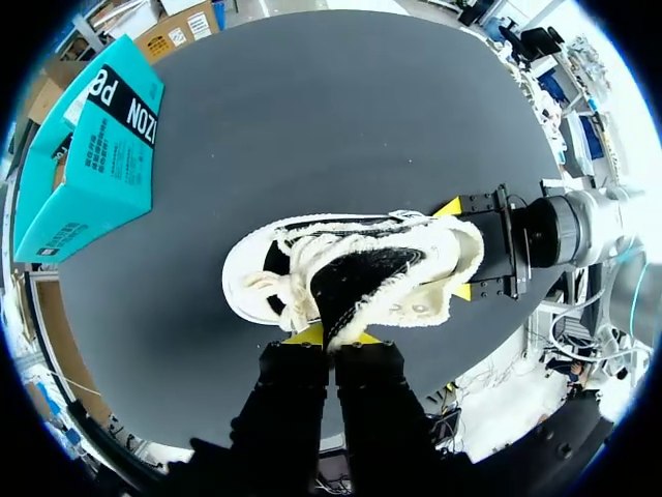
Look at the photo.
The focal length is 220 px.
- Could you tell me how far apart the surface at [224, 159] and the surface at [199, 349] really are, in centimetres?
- 22.3 centimetres.
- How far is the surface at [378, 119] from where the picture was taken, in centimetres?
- 23.8 centimetres.
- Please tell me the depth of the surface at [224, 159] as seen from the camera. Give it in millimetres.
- 215 millimetres.
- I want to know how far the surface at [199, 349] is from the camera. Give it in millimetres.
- 200 millimetres.
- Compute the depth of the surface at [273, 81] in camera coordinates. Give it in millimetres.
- 226 millimetres.
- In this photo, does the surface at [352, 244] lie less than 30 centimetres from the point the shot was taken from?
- Yes.
